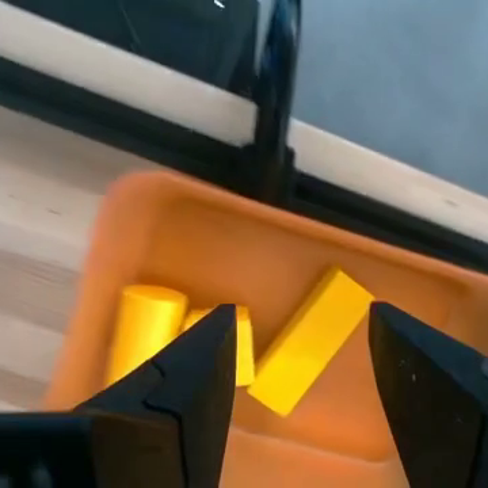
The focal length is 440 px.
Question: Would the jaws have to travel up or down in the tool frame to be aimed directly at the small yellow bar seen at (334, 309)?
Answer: down

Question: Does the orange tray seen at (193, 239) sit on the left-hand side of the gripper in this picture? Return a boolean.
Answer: True

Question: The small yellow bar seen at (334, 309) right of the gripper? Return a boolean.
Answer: True

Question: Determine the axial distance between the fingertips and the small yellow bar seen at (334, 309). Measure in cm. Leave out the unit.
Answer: 10.1

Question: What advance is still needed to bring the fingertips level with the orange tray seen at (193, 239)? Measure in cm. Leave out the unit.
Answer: 11.5

